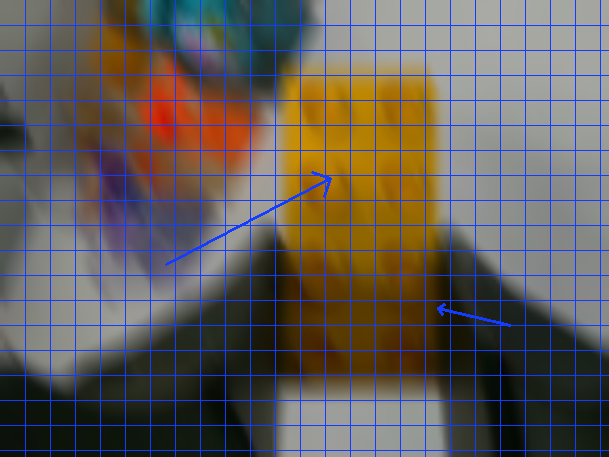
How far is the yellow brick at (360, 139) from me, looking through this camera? 135 millimetres.
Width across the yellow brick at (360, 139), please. 31 millimetres.
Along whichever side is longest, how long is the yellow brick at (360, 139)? 62 millimetres.
